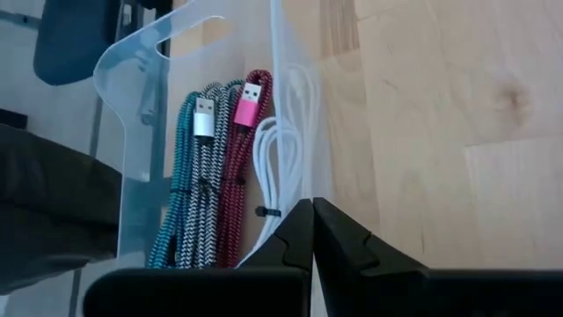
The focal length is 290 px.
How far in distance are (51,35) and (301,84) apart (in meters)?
1.41

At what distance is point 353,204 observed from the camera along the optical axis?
0.567ft

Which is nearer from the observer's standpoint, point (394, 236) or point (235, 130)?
point (394, 236)

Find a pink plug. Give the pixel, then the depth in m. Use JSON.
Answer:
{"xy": [245, 110], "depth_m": 0.190}

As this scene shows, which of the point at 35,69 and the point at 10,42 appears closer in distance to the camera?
the point at 35,69

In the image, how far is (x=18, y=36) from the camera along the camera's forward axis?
8.269 ft

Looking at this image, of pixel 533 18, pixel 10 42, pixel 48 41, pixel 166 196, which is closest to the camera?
pixel 533 18

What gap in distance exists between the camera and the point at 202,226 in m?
0.18

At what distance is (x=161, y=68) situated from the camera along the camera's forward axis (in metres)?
0.28

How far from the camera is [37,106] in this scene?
2.25 metres

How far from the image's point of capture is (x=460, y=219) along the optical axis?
5.75 inches

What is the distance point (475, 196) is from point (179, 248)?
171 mm

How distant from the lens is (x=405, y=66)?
174 millimetres

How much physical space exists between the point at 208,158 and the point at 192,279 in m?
0.16

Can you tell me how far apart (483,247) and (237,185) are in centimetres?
14.1

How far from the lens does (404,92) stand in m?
0.17

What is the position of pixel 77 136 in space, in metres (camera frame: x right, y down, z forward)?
(-1.410, -0.169, 1.937)

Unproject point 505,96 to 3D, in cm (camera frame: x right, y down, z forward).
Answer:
(11.6, -3.3, 14.7)
